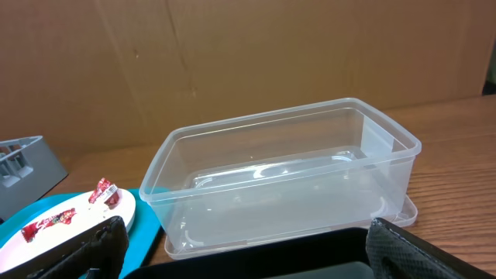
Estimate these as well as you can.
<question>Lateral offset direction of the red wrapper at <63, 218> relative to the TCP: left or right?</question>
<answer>left</answer>
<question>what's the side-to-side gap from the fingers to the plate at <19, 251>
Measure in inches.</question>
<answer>left 13.0</answer>
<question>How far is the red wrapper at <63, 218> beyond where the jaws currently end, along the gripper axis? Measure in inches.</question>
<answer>9.1</answer>
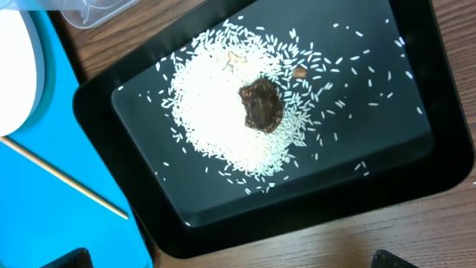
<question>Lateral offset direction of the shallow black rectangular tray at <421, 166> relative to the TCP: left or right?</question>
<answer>right</answer>
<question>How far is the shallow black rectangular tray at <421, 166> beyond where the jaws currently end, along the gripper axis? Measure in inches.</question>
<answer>5.4</answer>
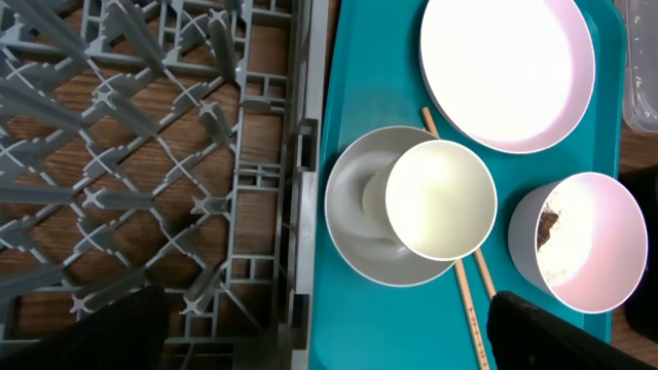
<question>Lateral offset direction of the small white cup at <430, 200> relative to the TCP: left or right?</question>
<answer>right</answer>
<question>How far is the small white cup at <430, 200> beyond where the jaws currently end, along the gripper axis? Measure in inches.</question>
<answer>4.8</answer>
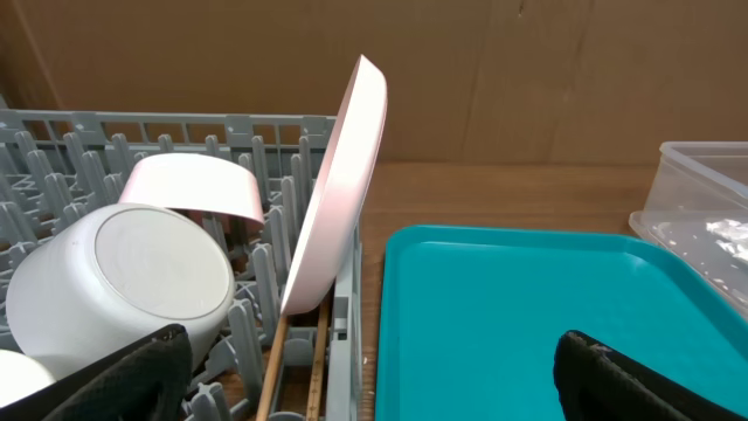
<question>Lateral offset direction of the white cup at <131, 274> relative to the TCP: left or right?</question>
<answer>left</answer>
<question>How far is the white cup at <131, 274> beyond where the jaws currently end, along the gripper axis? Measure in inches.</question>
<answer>3.7</answer>
